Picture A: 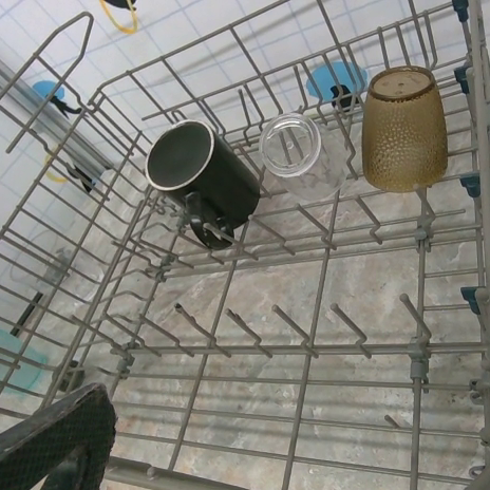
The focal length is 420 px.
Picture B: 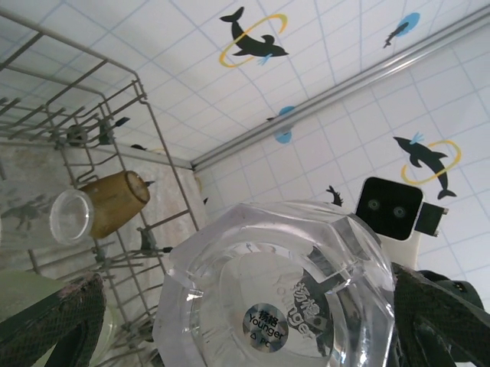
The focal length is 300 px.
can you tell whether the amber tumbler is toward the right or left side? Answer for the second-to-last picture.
Right

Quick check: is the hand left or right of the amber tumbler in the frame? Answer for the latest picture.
Right

